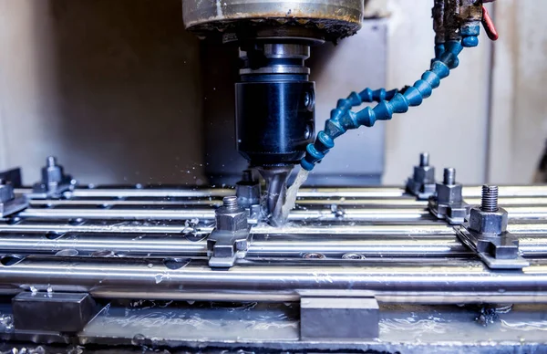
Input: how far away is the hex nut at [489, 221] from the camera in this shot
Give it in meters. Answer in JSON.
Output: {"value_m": 0.635}
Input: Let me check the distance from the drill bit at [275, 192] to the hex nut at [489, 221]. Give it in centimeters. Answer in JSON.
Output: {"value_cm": 21.0}
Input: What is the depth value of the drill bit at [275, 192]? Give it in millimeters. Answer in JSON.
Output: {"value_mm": 718}
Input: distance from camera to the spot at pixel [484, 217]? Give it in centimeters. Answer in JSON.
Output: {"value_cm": 63.7}
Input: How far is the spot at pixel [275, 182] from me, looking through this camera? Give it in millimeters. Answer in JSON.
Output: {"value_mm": 717}
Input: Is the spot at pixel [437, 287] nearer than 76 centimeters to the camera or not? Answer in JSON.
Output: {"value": true}
